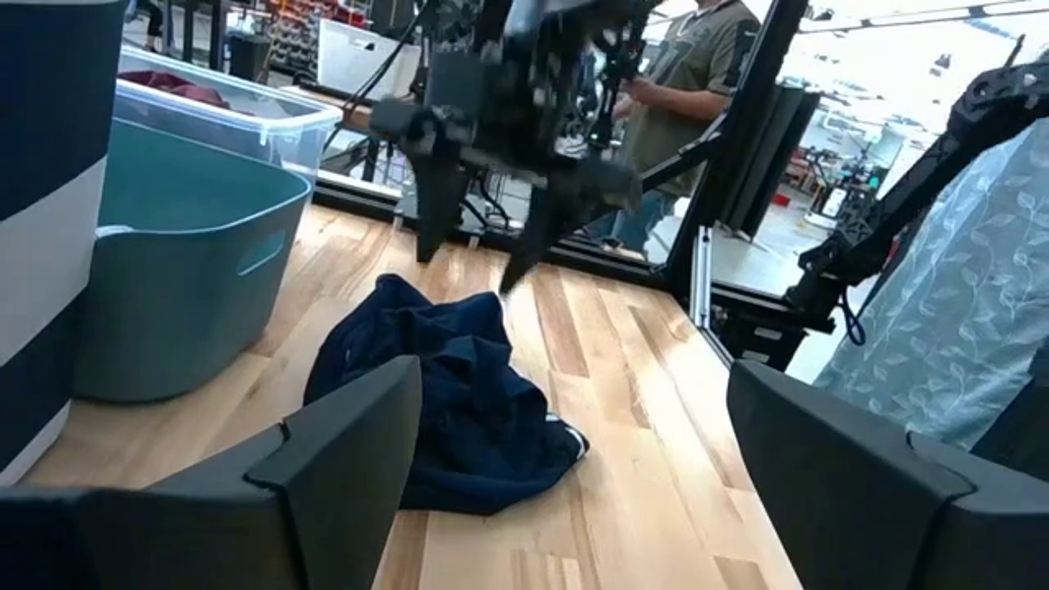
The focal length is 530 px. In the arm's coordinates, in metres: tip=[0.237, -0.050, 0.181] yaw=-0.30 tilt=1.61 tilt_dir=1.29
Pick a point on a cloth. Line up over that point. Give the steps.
Cloth: at (443, 394)
Where the gripper would land: below the picture
Offset right in the picture ≈ -0.031 m
Offset up in the picture ≈ 0.226 m
Picture right, in the arm's axes = (cos(yaw), sin(yaw)) = (cos(-0.30), sin(-0.30)) = (0.955, -0.296)
Picture up, in the arm's axes = (-sin(yaw), cos(yaw)) = (0.296, 0.955)
Move = offset right · picture right + offset up · picture up = -0.031 · (0.955, -0.296) + 0.226 · (0.296, 0.955) = (0.037, 0.225) m
Goal = tip + move = (0.237, -0.050) + (0.037, 0.225) = (0.274, 0.175) m
Distance to move = √(0.037² + 0.225²) = 0.228 m
Already lined up (within 0.02 m)? 0.228 ≥ 0.02, so no
